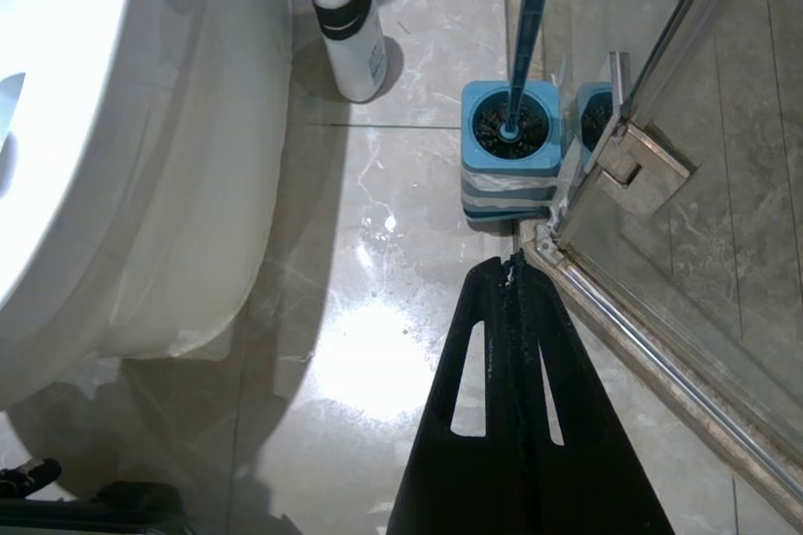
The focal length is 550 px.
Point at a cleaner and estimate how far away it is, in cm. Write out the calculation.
Location: (351, 45)
Endpoints: (328, 54), (383, 40)
Apparent span = √((383 − 328)² + (54 − 40)²) = 57 px
True span ≈ 6.4 cm
Distance from the camera = focal length × true span ÷ apparent span = 550 × 6.4 ÷ 57 = 61.8 cm
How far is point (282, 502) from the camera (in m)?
0.57
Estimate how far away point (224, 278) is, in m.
0.54
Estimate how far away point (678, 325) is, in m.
0.53
